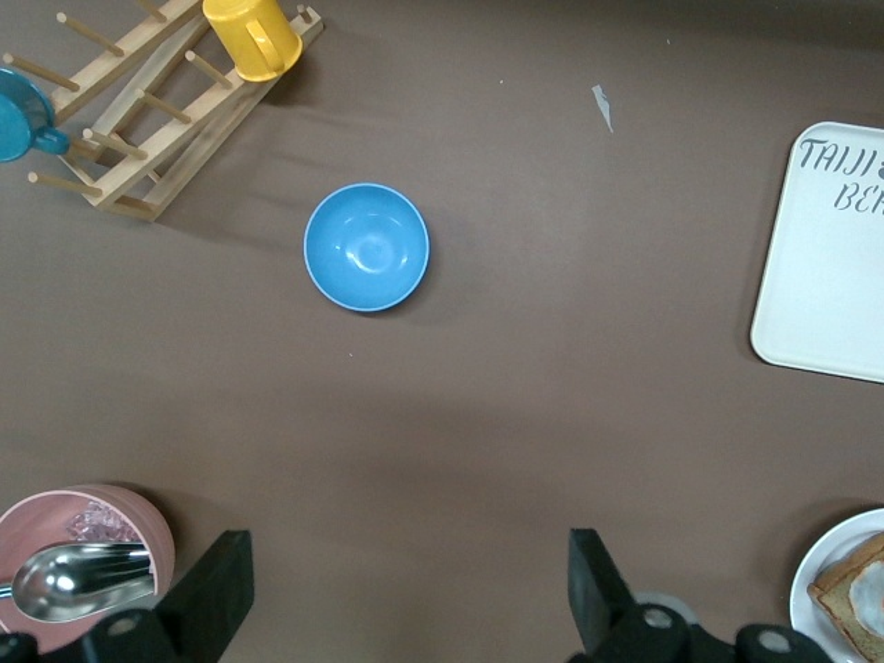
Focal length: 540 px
Measured point to point, the white plate @ column 818, row 321 and the bowl @ column 366, row 241 are 50.7 centimetres apart.
The bowl @ column 366, row 241 has a width of 13.4 centimetres.
Along the camera's viewing axis, the bowl @ column 366, row 241 is 59.9 centimetres out.
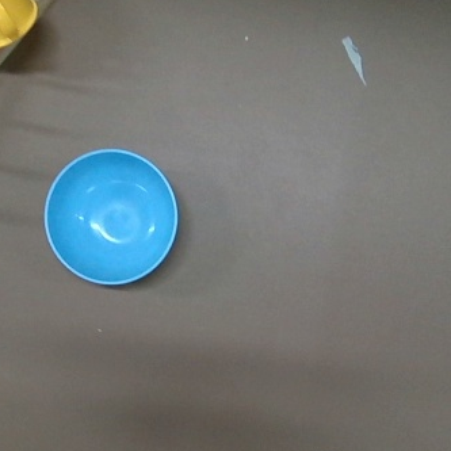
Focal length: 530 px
Along the camera's viewing axis, the bowl @ column 111, row 214 is 55.7 centimetres out.
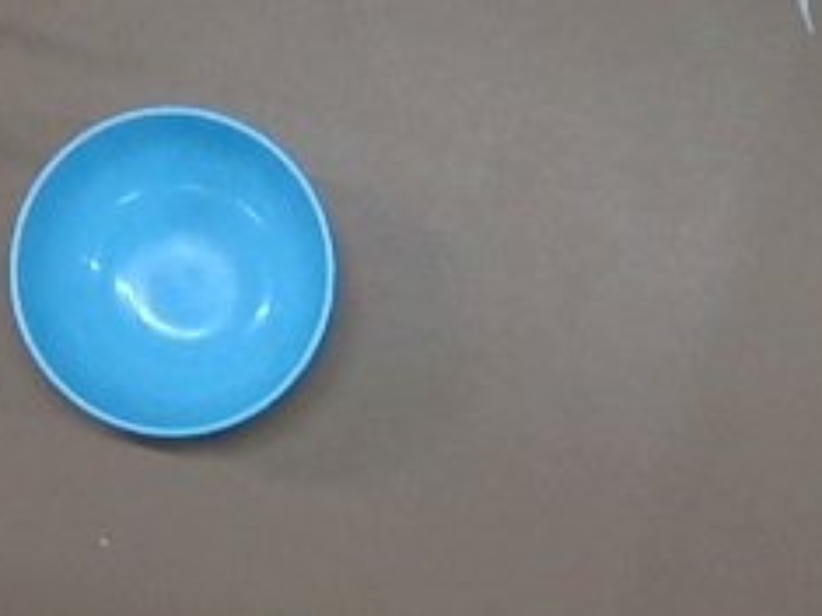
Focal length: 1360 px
Along the camera's viewing axis, the bowl @ column 176, row 250 is 59.1 centimetres out.
